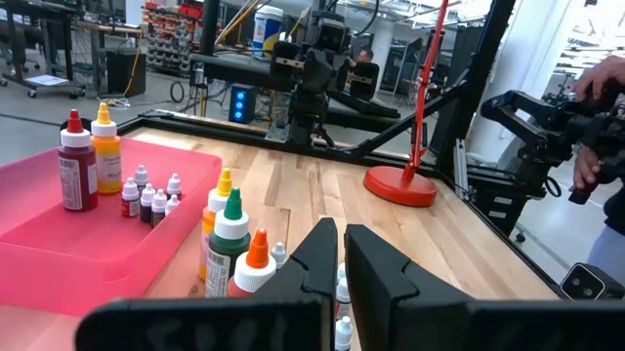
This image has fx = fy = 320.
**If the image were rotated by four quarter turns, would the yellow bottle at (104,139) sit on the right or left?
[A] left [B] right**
A

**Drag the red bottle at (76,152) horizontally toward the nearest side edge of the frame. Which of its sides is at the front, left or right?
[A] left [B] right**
A

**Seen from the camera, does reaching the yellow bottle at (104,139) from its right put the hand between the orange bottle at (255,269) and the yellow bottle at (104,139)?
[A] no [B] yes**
B

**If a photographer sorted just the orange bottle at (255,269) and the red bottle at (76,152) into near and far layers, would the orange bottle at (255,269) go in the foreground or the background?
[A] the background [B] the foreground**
B

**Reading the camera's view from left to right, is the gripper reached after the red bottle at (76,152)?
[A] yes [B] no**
A

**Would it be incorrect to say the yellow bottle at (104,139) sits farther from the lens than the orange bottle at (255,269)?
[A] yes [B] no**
B

